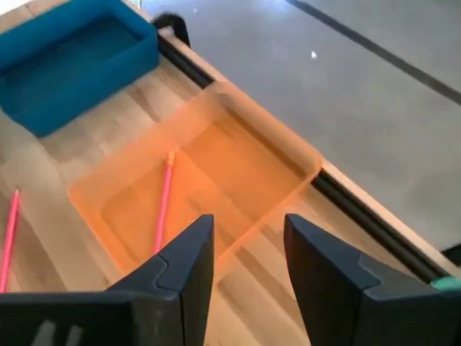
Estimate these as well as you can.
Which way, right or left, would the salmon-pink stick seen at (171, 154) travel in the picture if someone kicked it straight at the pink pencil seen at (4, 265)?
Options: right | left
left
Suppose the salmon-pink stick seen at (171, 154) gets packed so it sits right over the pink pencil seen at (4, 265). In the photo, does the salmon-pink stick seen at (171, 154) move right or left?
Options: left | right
left
